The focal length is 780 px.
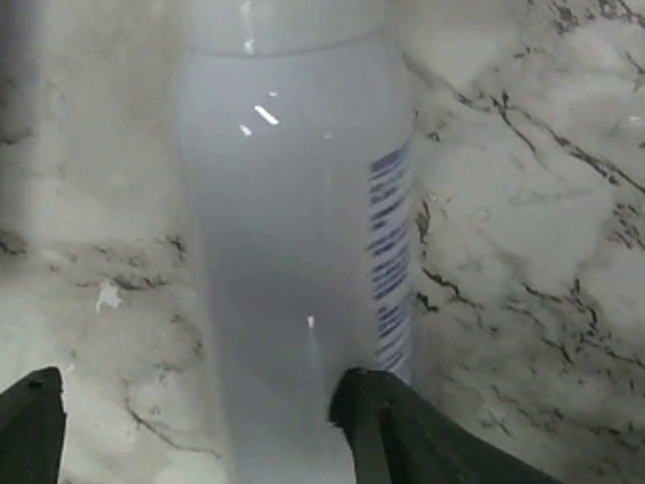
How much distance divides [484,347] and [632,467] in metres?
0.055

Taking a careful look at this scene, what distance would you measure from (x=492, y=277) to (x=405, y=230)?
1.80 inches

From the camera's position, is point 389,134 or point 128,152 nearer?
point 389,134

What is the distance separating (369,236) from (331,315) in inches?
0.64

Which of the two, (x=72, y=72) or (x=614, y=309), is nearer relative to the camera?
(x=72, y=72)

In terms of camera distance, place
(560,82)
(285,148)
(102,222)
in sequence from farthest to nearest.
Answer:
(102,222) > (560,82) > (285,148)

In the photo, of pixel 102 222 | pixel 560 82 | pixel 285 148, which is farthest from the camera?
pixel 102 222

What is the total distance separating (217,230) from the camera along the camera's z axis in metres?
0.138

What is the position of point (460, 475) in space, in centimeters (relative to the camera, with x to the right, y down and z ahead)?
(1.6, 2.7, 9.2)

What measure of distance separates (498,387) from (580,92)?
0.248 feet

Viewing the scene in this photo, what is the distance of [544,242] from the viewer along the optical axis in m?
0.178

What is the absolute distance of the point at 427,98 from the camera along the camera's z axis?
164 millimetres

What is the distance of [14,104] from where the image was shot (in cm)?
16.8

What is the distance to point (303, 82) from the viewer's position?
126 mm

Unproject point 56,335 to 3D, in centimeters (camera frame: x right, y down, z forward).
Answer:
(-7.0, 2.5, 19.9)

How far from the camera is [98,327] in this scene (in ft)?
0.644

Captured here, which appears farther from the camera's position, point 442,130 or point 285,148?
point 442,130

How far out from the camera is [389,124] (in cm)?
13.3

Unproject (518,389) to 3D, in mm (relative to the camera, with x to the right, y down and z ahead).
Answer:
(48, 37, 198)

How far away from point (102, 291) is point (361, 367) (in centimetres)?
7.6

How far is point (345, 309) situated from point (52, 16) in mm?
85

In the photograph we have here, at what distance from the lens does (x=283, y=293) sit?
13.9 cm

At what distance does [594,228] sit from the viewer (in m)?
0.176
